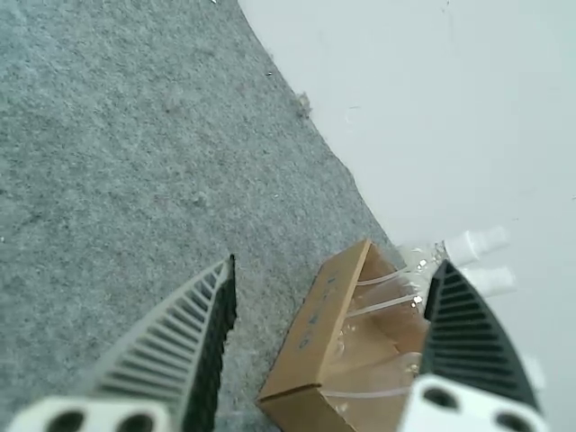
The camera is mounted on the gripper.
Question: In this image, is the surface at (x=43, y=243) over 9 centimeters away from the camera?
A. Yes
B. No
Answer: A

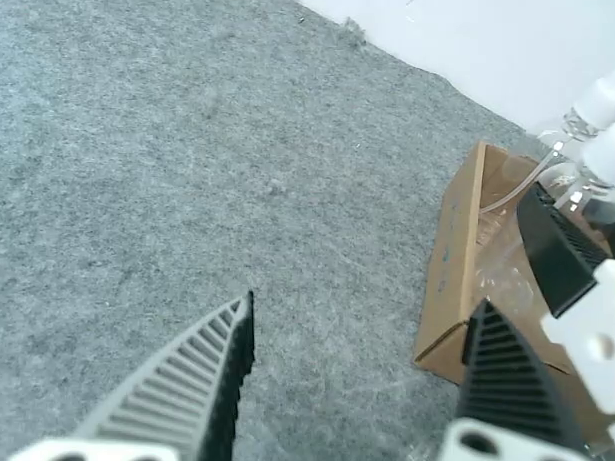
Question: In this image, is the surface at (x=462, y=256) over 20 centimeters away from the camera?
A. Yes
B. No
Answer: A

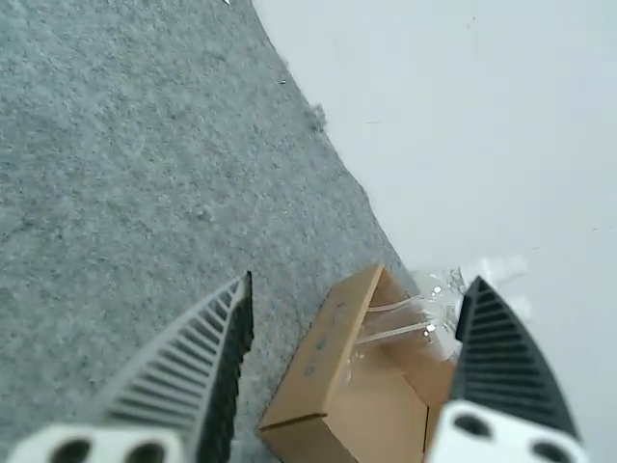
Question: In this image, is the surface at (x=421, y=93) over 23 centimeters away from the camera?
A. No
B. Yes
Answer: B

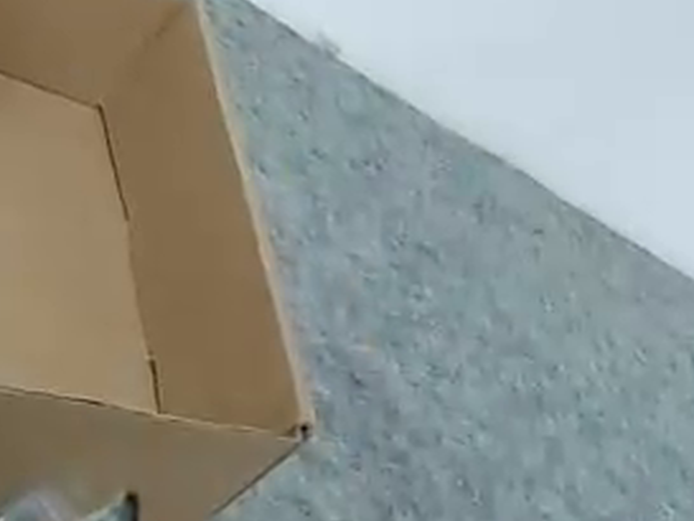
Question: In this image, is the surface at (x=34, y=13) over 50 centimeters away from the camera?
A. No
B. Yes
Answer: A

